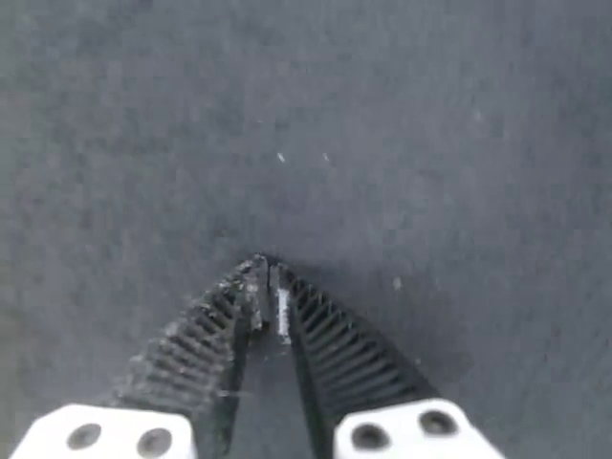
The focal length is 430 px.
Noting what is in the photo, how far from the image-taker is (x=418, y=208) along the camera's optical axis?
0.427 ft

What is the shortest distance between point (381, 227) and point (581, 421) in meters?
0.114

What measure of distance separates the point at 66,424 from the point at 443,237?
0.107 m

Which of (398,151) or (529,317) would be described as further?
(529,317)

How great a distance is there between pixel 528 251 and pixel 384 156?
56mm

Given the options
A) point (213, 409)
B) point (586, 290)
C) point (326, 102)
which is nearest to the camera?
point (213, 409)

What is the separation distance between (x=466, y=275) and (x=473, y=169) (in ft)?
0.112

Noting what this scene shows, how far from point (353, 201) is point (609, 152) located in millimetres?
77

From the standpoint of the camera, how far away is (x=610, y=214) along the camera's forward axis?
0.135 m

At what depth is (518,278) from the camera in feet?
0.459

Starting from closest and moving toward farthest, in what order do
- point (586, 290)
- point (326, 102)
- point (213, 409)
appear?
point (213, 409) → point (326, 102) → point (586, 290)

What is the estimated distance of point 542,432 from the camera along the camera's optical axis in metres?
0.162

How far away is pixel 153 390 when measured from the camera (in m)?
0.086

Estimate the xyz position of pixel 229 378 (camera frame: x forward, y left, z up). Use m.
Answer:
(0.092, 0.015, -0.033)

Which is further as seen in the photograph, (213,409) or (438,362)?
(438,362)

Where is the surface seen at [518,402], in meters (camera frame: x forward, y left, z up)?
(0.156, -0.078, -0.064)

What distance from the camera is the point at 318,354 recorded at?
0.311ft

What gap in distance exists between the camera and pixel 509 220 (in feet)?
0.437

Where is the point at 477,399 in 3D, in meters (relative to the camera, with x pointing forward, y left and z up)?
(0.154, -0.062, -0.062)

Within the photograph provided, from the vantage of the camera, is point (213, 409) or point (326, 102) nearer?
point (213, 409)

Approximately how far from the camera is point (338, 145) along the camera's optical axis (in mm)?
123

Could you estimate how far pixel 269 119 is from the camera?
0.120 meters

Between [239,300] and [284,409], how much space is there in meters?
0.055
